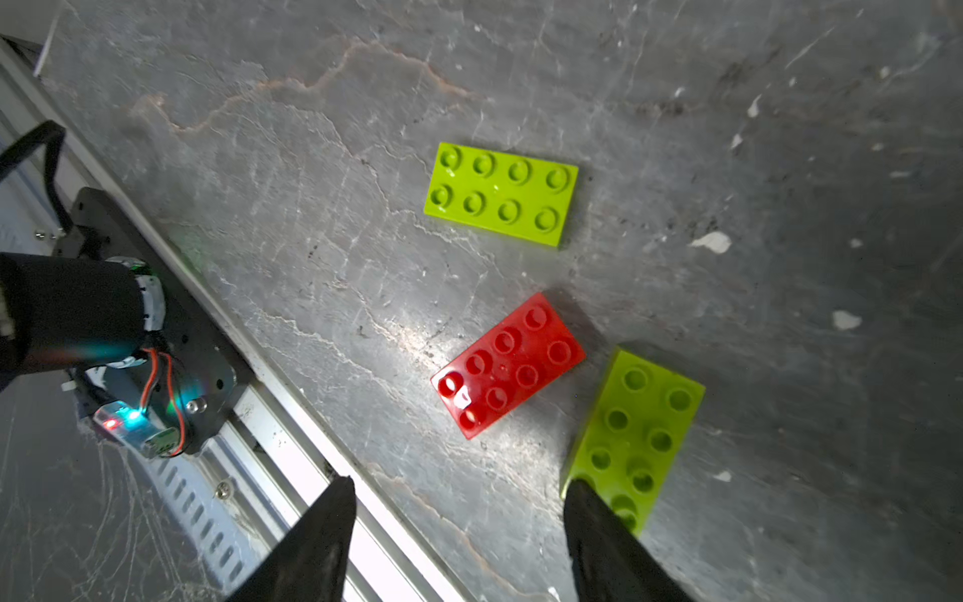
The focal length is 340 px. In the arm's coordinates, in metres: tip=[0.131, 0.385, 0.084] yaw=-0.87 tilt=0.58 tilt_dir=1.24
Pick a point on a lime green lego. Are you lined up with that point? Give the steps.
Lime green lego: at (503, 193)
Going straight down, the gripper lands at: (496, 427)
Offset right in the image ≈ 0.003 m
Offset up in the image ≈ 0.095 m
Image right, in the arm's axes = (cos(yaw), sin(yaw)) = (cos(-0.87), sin(-0.87)) = (0.645, -0.764)
Image up, in the arm's axes = (-sin(yaw), cos(yaw)) = (0.764, 0.645)
Move = offset right × image right + offset up × image up = 0.003 × (0.645, -0.764) + 0.095 × (0.764, 0.645) = (0.075, 0.059) m
New position = tip + move = (0.131, 0.385) + (0.075, 0.059) = (0.206, 0.444) m
Length of the move = √(0.075² + 0.059²) = 0.095 m
Lined up (within 0.02 m)? 0.095 ≥ 0.02, so no
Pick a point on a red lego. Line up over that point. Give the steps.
Red lego: at (529, 349)
Going straight down, the gripper lands at: (496, 427)
Offset right in the image ≈ 0.014 m
Offset up in the image ≈ 0.032 m
Image right, in the arm's axes = (cos(yaw), sin(yaw)) = (cos(-0.87), sin(-0.87)) = (0.645, -0.764)
Image up, in the arm's axes = (-sin(yaw), cos(yaw)) = (0.764, 0.645)
Move = offset right × image right + offset up × image up = 0.014 × (0.645, -0.764) + 0.032 × (0.764, 0.645) = (0.033, 0.010) m
New position = tip + move = (0.131, 0.385) + (0.033, 0.010) = (0.164, 0.395) m
Length of the move = √(0.033² + 0.010²) = 0.034 m
Lined up before the move (within 0.02 m)? 0.034 ≥ 0.02, so no
